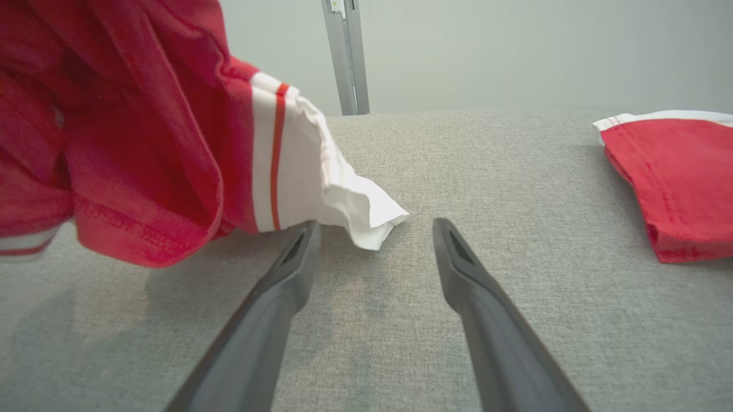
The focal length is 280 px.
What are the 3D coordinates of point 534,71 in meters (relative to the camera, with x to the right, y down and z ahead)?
(0.334, -0.264, 0.547)

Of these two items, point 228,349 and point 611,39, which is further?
point 611,39

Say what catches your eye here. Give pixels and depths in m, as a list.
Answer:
- grey metal post (345, 57): 0.606 m

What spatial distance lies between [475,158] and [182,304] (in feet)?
0.85

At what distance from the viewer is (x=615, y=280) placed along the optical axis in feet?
0.52

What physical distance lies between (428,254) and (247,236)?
0.13 m

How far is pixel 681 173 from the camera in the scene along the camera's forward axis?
17.6 cm

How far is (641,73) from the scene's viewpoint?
1.676 feet

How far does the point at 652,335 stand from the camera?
0.14 m

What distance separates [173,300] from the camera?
0.18 metres

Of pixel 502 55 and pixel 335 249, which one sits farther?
pixel 502 55

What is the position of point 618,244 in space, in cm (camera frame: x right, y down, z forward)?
(16.3, 2.6, 17.7)

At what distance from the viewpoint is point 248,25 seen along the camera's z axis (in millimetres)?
584

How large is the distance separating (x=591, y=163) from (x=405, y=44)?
454mm

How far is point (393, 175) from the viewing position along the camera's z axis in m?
0.25

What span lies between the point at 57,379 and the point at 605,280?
1.075 feet

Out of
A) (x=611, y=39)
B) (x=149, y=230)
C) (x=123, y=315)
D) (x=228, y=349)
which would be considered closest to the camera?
(x=228, y=349)

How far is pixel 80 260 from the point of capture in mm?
216
